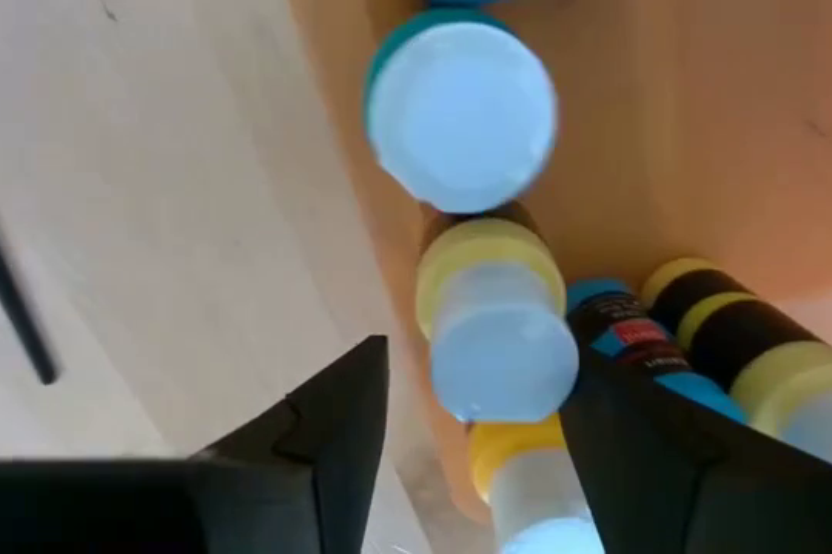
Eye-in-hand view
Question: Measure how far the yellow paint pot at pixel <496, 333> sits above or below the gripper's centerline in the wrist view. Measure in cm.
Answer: up 1.6 centimeters

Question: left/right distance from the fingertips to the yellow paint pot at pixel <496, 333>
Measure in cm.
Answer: right 0.1 centimeters

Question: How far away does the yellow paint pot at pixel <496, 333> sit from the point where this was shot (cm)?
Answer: 8.6 centimeters

